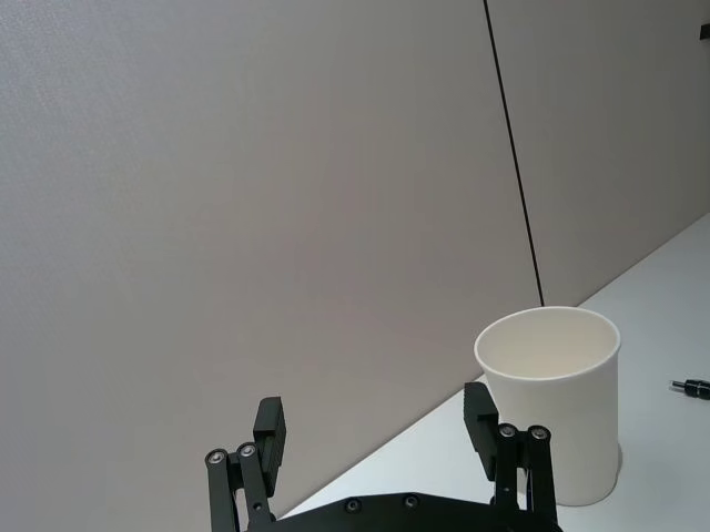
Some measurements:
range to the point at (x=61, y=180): 10.0 inches
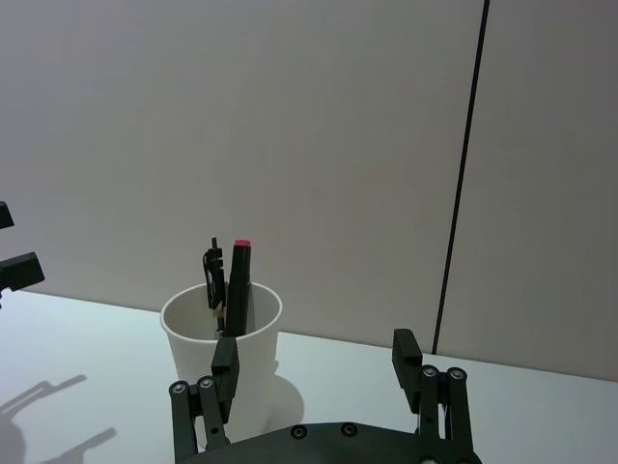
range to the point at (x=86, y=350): 16.0 inches
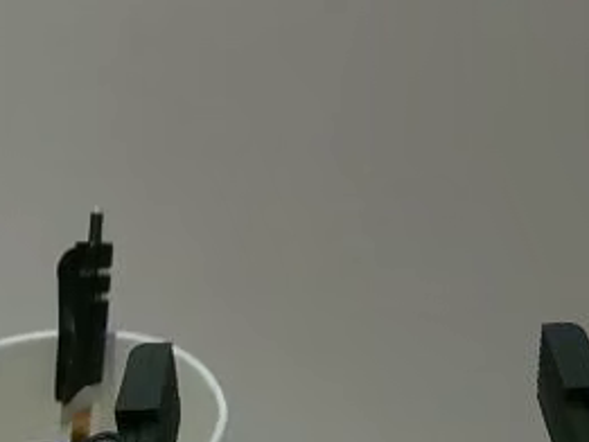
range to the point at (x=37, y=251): 16.1 inches
